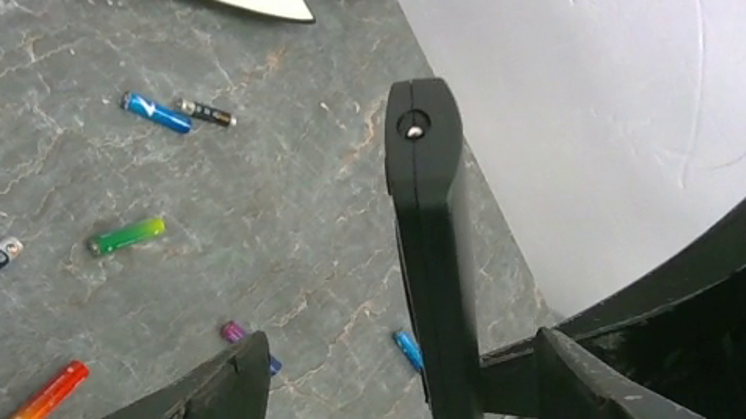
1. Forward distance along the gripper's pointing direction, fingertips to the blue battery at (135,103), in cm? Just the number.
23.3
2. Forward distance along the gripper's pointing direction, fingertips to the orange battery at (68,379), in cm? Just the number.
6.3
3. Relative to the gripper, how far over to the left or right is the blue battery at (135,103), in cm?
16.2 to the left
